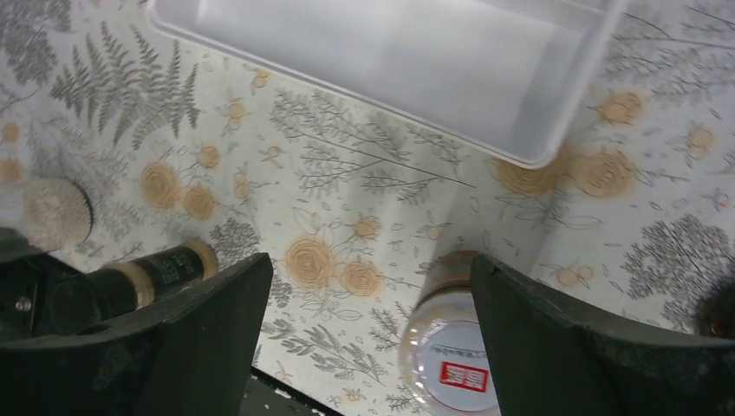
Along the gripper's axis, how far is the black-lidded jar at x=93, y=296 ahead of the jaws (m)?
0.016 metres
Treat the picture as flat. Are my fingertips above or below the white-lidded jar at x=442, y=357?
above
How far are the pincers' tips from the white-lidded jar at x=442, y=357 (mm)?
59 millimetres
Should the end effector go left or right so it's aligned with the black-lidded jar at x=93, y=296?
left
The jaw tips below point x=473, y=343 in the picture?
no
